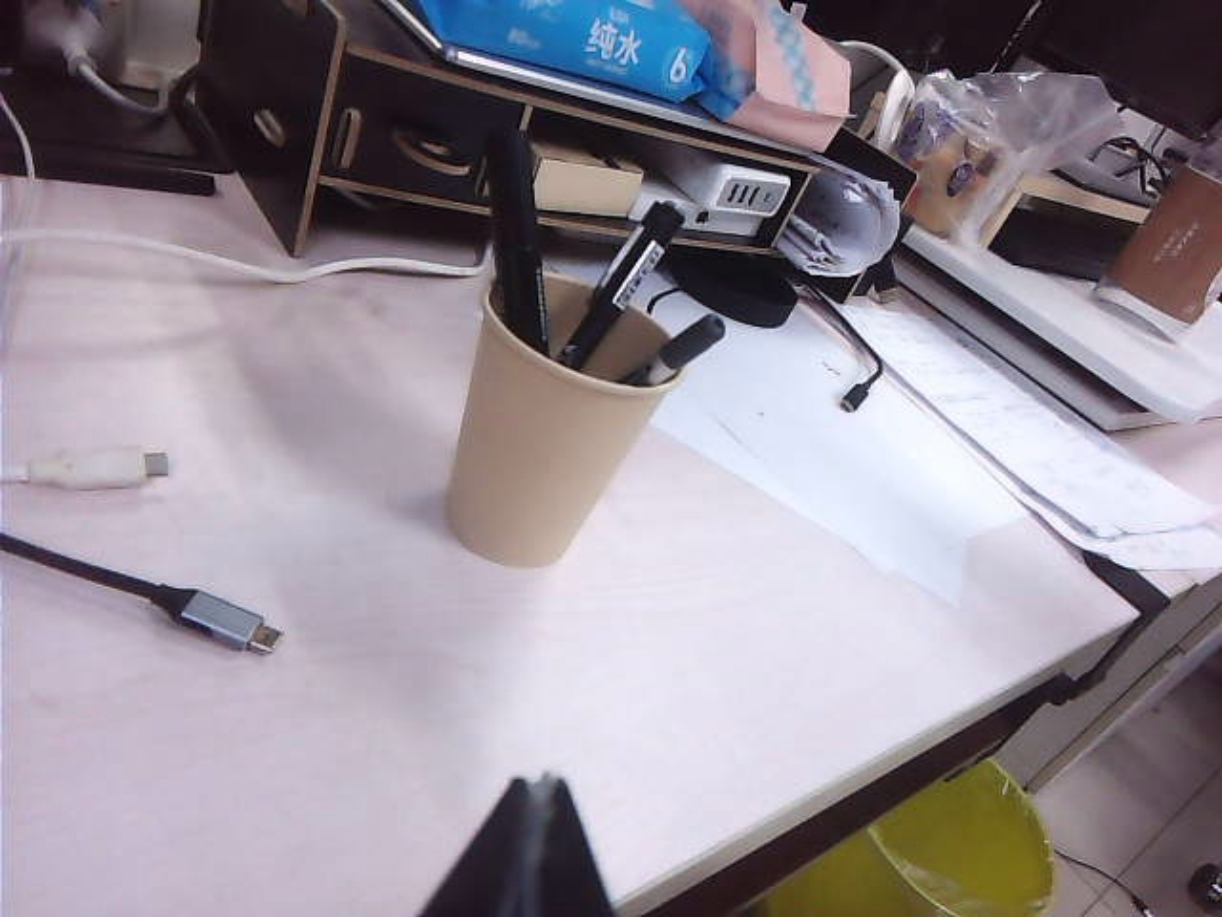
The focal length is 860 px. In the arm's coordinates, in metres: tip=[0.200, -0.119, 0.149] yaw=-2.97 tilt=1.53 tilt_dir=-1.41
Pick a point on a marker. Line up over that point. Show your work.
Marker: pixel (518, 237)
Where the gripper would land: below the picture
Gap right in the picture ≈ -0.026 m
Gap up in the picture ≈ 0.222 m
Picture right, in the arm's axes = (cos(yaw), sin(yaw)) = (cos(-2.97), sin(-2.97)) = (-0.985, -0.171)
Picture up, in the arm's axes = (-sin(yaw), cos(yaw)) = (0.171, -0.985)
Move = gap right * picture right + gap up * picture up = -0.026 * (-0.985, -0.171) + 0.222 * (0.171, -0.985) = (0.064, -0.214) m
Target = tip + move = (0.200, -0.119) + (0.064, -0.214) = (0.264, -0.333) m
Distance to move = sqrt(0.064^2 + (-0.214)^2) = 0.223 m
Lined up to begin with (within 0.02 m)? 0.223 >= 0.02, so no
